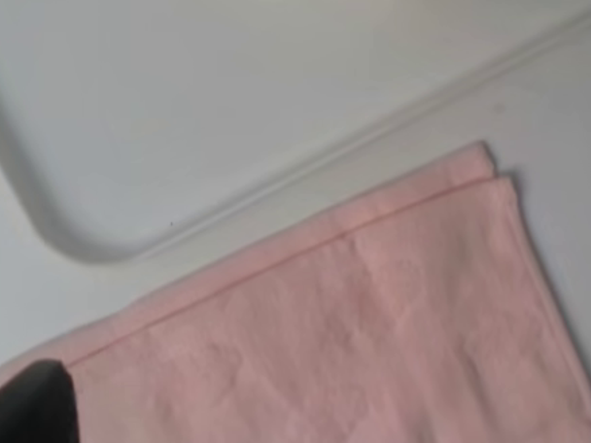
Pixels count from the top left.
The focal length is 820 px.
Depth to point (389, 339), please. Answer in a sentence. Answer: From where the picture was taken, point (389, 339) is about 14.5 inches away.
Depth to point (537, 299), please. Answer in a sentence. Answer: From where the picture was taken, point (537, 299) is about 14.8 inches away.
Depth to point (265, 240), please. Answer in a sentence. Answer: From where the picture was taken, point (265, 240) is about 14.3 inches away.
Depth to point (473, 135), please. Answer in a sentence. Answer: From where the picture was taken, point (473, 135) is about 14.7 inches away.
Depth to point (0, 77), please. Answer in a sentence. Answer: From where the picture was taken, point (0, 77) is about 13.7 inches away.
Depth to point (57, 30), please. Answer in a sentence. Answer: From where the picture was taken, point (57, 30) is about 13.8 inches away.
